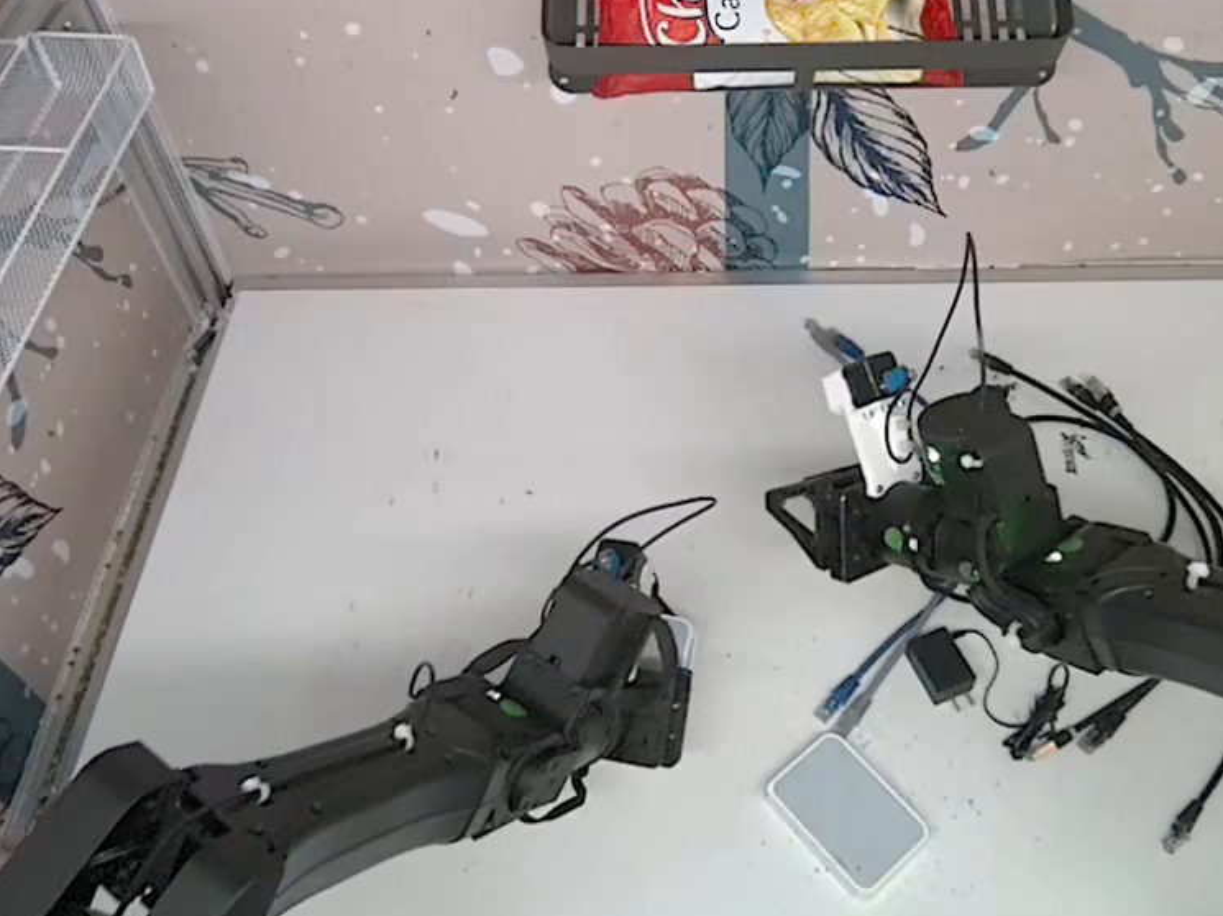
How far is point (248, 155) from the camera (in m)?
1.18
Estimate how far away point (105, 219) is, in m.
1.14
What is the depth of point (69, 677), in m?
1.01
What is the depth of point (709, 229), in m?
1.26
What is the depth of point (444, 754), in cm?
59.6
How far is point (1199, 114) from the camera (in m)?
1.16
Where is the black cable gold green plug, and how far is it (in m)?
(1077, 389), 1.142 m
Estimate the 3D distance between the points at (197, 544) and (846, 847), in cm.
62.2
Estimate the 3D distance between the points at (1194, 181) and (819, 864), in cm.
77.9
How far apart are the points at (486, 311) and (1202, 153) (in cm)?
74.8
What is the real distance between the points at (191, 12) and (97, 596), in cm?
52.3
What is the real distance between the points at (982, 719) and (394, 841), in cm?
50.4
